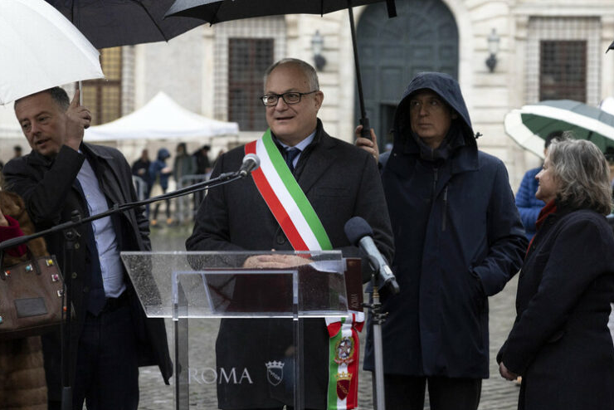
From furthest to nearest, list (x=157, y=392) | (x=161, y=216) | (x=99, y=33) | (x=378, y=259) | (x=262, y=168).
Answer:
(x=161, y=216), (x=157, y=392), (x=99, y=33), (x=262, y=168), (x=378, y=259)

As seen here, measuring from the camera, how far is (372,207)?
3973 millimetres

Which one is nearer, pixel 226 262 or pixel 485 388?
pixel 226 262

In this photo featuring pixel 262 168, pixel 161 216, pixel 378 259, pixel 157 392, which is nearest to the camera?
pixel 378 259

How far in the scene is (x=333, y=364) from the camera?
11.8 ft

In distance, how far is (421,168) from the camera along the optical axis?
4455 millimetres

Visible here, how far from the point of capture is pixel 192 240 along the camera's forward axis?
4.06 metres

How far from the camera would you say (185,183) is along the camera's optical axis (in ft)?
76.1

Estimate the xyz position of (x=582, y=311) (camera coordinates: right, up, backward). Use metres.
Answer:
(1.05, -0.40, -4.00)

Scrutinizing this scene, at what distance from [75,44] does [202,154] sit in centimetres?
1971

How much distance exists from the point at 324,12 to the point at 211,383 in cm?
202

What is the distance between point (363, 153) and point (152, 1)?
1.51 meters

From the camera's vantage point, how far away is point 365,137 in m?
4.54

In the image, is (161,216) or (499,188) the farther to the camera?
(161,216)

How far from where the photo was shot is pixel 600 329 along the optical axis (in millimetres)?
4019

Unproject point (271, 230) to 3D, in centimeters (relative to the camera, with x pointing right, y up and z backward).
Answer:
(-13, -10, -399)

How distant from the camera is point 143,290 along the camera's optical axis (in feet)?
11.4

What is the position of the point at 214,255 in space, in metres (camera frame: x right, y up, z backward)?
(-0.30, -0.16, -3.38)

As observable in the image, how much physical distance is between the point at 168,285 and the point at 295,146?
0.95 metres

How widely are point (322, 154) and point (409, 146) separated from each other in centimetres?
55

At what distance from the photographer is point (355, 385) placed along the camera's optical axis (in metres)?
3.68

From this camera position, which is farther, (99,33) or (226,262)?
(99,33)

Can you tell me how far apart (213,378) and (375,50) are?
22691 mm
